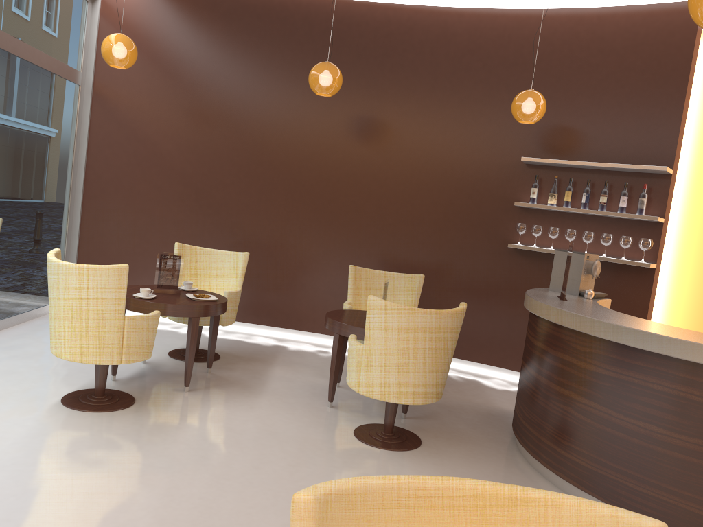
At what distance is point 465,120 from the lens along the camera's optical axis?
6452 millimetres

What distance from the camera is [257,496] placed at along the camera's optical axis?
316cm

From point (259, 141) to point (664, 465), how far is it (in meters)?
5.12

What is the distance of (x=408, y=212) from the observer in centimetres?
666

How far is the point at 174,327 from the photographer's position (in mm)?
6733

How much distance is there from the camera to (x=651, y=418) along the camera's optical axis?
10.7ft

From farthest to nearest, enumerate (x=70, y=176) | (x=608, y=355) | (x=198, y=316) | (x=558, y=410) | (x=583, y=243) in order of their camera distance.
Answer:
(x=70, y=176), (x=583, y=243), (x=198, y=316), (x=558, y=410), (x=608, y=355)

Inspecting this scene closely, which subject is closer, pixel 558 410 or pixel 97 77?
pixel 558 410

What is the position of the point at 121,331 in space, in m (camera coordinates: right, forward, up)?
(-1.47, 3.90, -0.43)

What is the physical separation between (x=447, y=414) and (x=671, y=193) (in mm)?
2968

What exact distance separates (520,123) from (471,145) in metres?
0.53

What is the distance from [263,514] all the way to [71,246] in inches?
197

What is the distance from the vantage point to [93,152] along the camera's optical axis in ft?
22.5

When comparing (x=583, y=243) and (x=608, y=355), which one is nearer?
(x=608, y=355)

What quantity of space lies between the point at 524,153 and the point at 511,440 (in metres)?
3.06

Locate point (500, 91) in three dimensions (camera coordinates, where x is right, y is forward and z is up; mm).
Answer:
(1545, 6327, 1787)

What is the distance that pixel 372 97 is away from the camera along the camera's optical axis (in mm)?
6665

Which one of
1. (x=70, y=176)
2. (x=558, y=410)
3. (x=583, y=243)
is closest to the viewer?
(x=558, y=410)

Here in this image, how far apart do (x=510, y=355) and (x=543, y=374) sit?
7.95 ft

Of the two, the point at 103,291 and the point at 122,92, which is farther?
the point at 122,92

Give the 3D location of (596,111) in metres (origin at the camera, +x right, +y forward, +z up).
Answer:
(2.39, 5.93, 1.48)

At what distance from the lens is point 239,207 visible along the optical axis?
22.6 feet

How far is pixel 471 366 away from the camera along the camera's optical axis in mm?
6633
